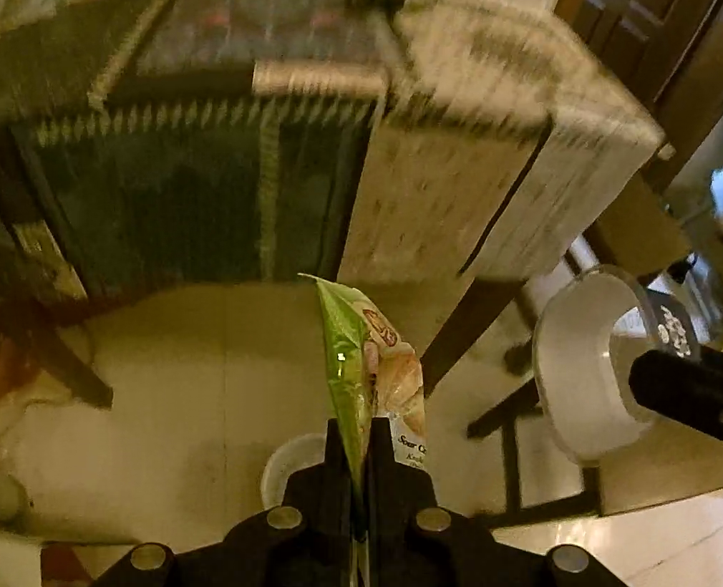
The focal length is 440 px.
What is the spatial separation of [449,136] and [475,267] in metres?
0.184

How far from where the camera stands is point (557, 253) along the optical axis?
17.28 inches

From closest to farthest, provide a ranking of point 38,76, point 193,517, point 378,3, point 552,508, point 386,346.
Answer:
point 386,346 < point 38,76 < point 378,3 < point 552,508 < point 193,517

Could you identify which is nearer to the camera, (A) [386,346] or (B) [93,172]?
(A) [386,346]

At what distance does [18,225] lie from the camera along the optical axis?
275 millimetres

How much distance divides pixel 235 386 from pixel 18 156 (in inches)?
26.29

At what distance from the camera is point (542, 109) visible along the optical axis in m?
0.280

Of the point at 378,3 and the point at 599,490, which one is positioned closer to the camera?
the point at 378,3

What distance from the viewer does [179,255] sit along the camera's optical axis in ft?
1.157

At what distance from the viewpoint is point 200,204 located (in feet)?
1.006

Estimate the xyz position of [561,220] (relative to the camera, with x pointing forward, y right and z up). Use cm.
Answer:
(38.6, 19.0, 7.1)

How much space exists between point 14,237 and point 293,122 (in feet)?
0.832

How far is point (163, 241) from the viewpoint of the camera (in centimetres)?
33.3

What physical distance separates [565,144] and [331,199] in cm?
18.7

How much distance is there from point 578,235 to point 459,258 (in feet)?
0.423

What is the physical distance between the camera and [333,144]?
0.281m

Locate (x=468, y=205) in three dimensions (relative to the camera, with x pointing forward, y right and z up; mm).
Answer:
(354, 89, 74)

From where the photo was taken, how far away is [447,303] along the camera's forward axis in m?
1.043

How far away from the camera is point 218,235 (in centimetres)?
34.2

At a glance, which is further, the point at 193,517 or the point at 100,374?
the point at 100,374

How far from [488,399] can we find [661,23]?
5.200ft

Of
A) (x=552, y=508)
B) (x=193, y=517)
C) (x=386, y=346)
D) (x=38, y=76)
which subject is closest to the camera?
(x=386, y=346)

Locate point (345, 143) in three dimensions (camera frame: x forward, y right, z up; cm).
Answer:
(28.2, -1.1, 10.0)
